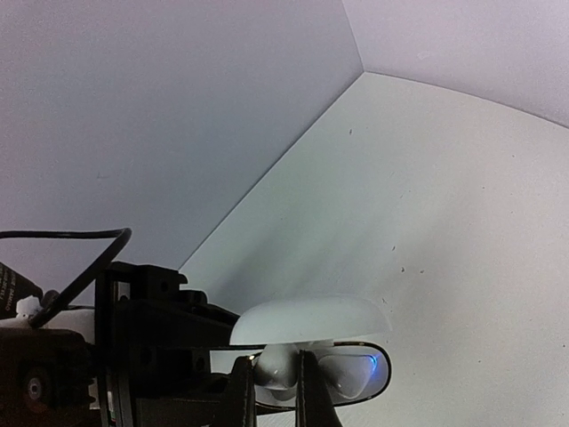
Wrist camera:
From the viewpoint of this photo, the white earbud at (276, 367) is 0.09 m away.
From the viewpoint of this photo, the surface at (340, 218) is 0.46 m away.
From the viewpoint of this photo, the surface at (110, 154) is 0.38 m away.
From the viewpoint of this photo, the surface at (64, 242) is 0.37 m away.
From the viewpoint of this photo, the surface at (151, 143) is 0.41 m away.
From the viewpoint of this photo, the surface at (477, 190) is 0.39 m away.
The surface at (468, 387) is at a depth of 0.26 m.
